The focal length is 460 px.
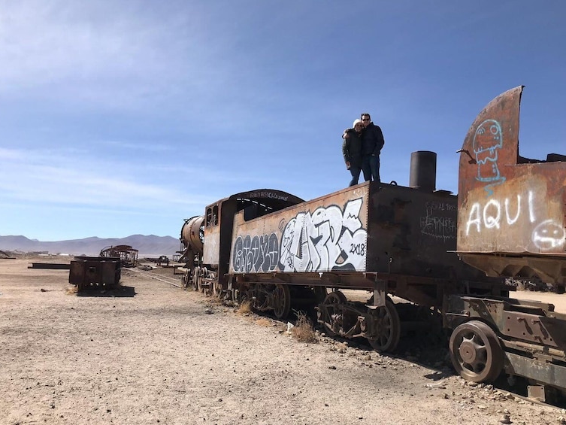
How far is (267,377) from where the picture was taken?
242 inches

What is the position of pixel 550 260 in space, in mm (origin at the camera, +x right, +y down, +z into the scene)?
(2432, 438, 4164)

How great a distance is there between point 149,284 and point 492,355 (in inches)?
797

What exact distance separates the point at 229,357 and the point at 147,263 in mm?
50088

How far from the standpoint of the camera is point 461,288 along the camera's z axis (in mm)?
7531

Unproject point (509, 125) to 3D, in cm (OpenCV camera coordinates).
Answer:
(229, -88, 464)

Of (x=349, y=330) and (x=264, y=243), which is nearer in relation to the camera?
(x=349, y=330)

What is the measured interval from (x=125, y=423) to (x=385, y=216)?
491cm

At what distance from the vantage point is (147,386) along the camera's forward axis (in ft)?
18.3

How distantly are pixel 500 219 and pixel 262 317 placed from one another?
27.9ft

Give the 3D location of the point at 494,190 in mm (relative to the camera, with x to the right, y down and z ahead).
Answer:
(2147, -221, 4662)

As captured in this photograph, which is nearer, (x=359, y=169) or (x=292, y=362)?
(x=292, y=362)

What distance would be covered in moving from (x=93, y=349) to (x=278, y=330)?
157 inches

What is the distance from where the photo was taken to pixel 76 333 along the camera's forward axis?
9.01m

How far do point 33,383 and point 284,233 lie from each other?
630 cm

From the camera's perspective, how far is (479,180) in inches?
192

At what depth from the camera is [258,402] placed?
16.8 ft

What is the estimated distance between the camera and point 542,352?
4.98 m

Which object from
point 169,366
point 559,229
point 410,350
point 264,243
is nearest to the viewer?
point 559,229

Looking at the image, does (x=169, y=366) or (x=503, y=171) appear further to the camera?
(x=169, y=366)

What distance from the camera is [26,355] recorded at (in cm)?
702

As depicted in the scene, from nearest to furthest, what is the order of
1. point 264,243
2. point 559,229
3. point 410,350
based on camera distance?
point 559,229 < point 410,350 < point 264,243

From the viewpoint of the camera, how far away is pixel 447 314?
636 cm
